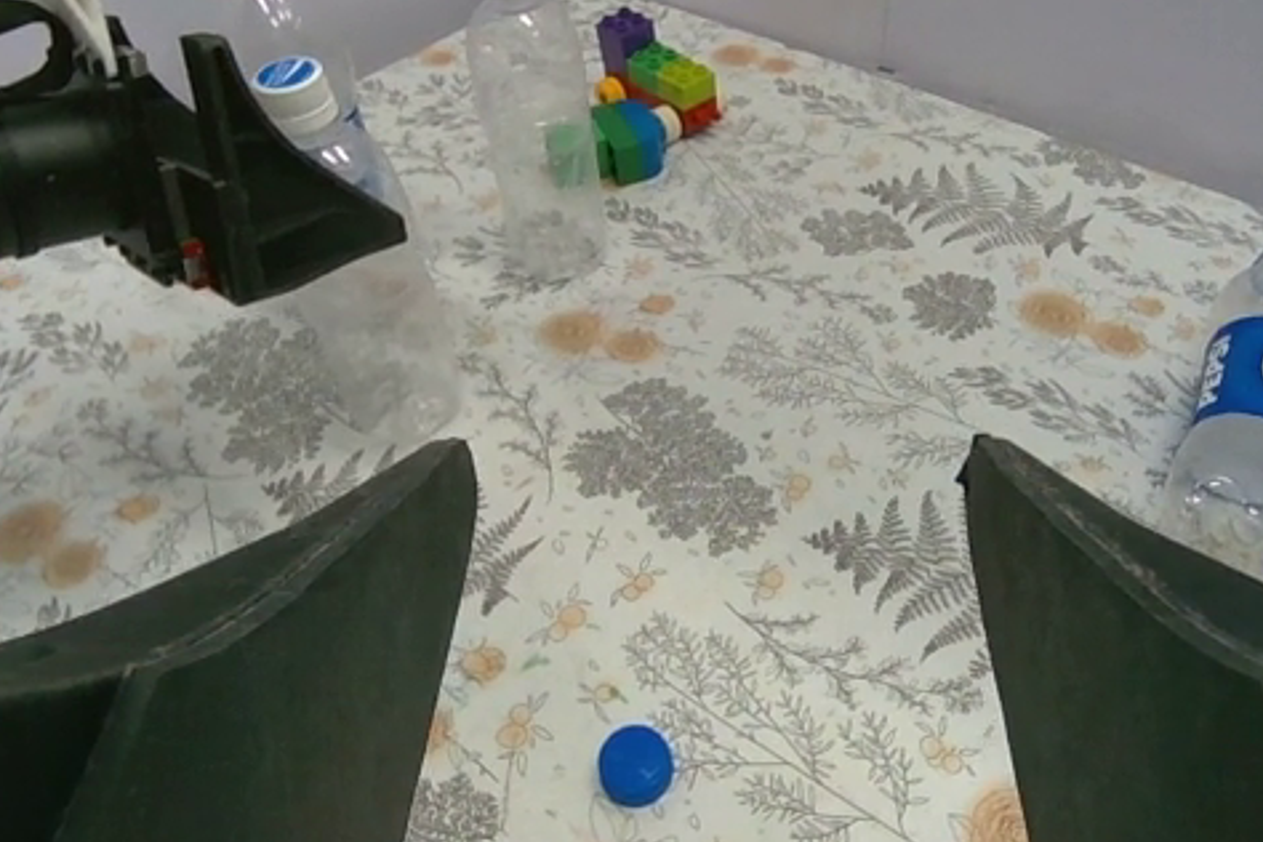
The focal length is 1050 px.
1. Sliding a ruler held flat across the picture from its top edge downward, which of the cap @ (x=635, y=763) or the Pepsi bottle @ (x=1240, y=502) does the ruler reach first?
The Pepsi bottle
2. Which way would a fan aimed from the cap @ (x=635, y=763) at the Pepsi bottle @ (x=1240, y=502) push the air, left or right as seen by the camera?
Right
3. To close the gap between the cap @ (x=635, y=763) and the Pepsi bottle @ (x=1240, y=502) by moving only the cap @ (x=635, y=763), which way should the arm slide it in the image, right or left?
Right
